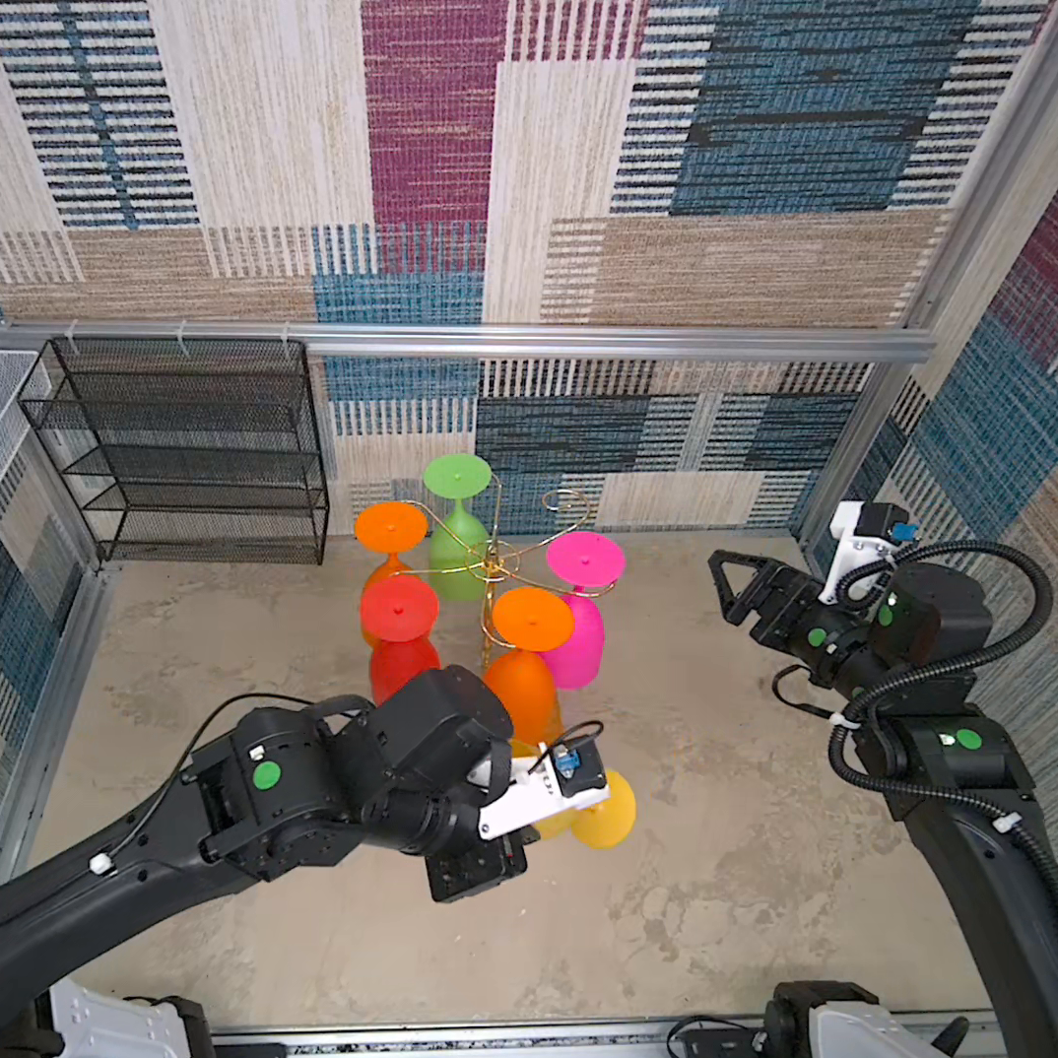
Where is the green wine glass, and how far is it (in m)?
(457, 571), 0.773 m
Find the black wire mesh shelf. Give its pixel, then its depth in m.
(178, 450), 1.127 m
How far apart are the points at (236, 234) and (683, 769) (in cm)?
86.0
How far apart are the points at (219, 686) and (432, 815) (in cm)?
66.6
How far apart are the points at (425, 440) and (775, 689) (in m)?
0.653
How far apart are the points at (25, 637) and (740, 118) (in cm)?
110.5
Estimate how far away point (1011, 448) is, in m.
0.840
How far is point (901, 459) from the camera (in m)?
1.035
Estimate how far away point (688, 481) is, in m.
1.209
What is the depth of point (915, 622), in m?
0.525
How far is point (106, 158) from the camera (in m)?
0.810
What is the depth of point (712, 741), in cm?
100.0
